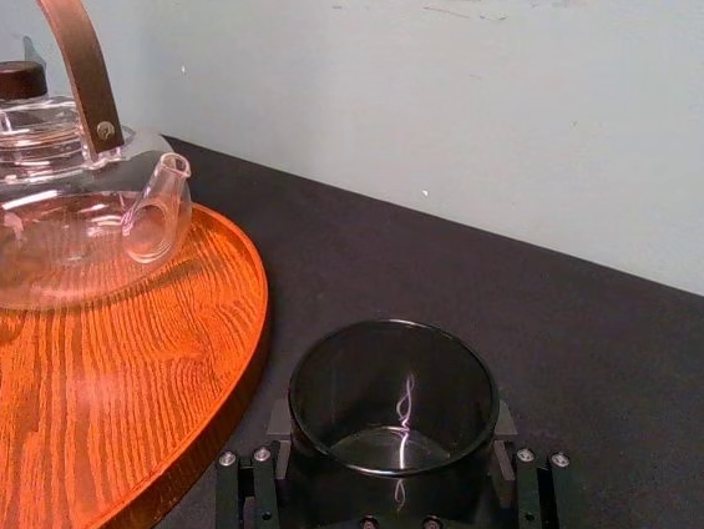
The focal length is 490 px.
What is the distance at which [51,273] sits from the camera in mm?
270

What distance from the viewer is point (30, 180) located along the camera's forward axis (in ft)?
0.848

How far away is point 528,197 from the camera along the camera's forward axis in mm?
347

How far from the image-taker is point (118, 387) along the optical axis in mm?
237

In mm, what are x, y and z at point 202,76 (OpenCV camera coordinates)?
(-152, -191, 506)

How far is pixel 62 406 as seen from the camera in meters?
0.228

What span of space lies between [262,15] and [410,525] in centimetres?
42.3

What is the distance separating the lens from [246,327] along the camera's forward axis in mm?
274

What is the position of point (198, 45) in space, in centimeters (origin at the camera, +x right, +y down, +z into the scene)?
(-15.1, -21.6, 49.0)

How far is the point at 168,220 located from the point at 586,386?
238 millimetres

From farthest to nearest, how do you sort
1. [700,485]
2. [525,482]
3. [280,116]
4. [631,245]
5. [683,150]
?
[280,116] > [631,245] > [683,150] > [700,485] > [525,482]

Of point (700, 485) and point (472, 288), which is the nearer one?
point (700, 485)

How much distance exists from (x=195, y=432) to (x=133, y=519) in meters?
0.037

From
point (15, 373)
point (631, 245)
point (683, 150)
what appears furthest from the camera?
point (631, 245)

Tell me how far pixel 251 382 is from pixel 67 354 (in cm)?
10.0

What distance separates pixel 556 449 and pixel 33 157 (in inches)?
11.46

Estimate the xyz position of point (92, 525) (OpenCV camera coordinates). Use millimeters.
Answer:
(-87, 88, 166)

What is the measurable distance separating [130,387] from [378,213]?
9.12 inches

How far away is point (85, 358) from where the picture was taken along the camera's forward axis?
255mm

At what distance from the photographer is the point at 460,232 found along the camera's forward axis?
372 mm

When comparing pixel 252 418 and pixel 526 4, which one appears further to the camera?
pixel 526 4

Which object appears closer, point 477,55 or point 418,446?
point 418,446

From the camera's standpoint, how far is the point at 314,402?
0.185 meters
